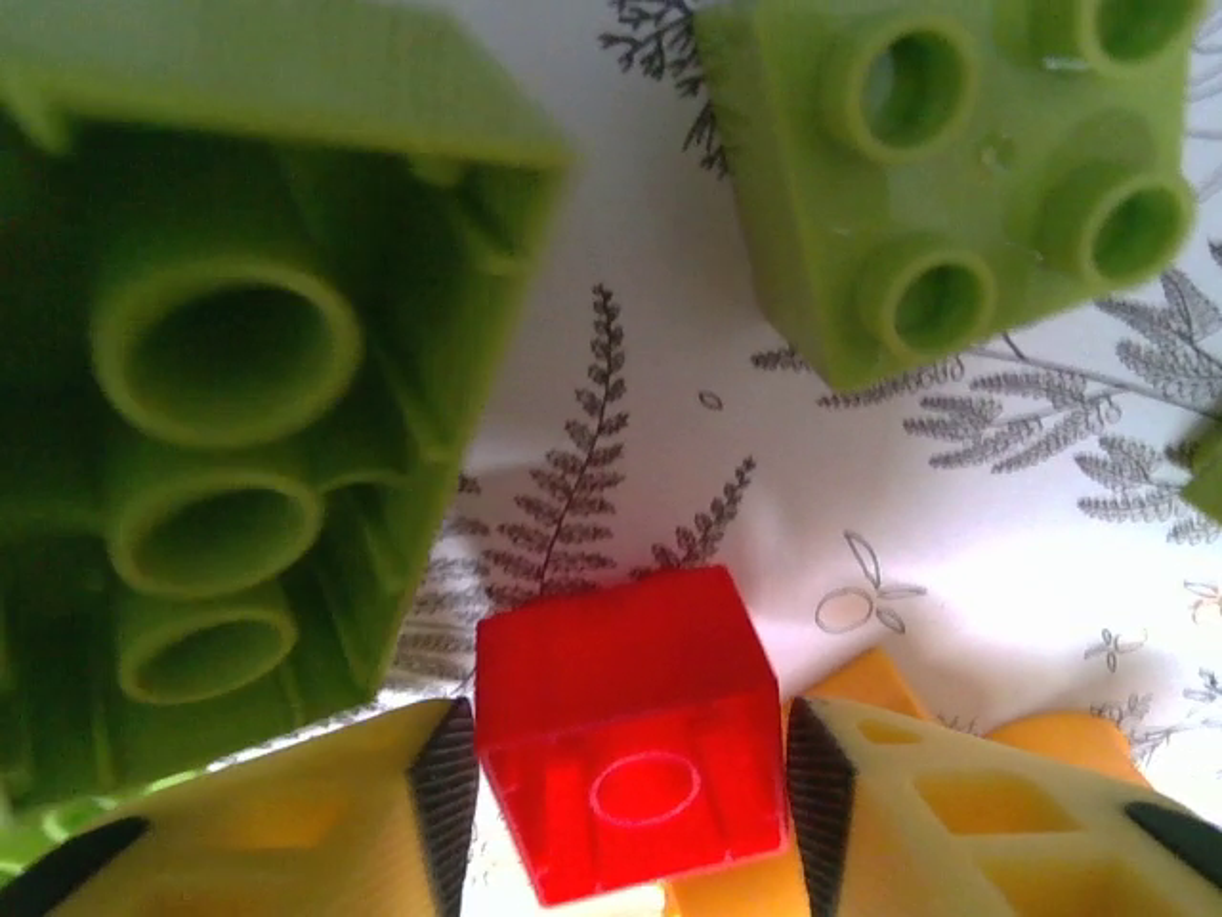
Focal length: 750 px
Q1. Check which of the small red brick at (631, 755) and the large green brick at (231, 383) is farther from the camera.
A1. The small red brick

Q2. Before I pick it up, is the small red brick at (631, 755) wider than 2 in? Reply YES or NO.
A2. NO

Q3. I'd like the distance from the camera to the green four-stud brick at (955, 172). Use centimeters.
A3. 6 cm

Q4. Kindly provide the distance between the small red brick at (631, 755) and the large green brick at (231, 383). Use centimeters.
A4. 6 cm

